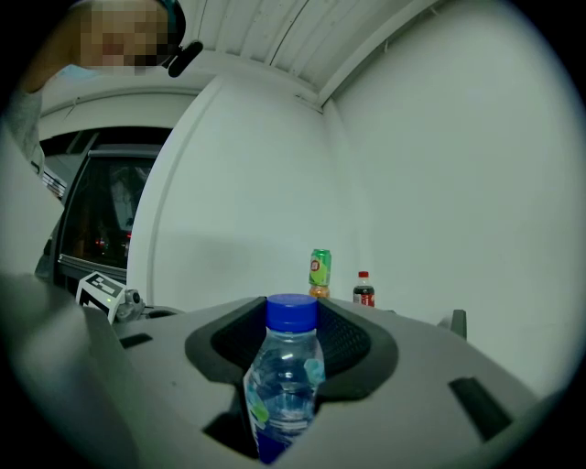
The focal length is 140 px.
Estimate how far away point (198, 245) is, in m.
0.480
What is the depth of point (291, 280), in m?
0.626
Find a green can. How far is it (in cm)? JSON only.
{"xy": [320, 266], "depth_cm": 39.9}
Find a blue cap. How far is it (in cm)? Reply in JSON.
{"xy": [289, 313], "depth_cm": 9.4}
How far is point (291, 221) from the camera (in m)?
0.693
